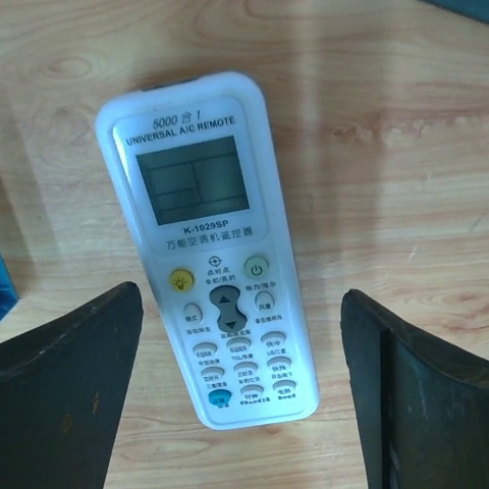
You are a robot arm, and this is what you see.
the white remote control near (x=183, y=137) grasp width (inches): 1.9
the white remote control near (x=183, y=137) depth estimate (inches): 4.8
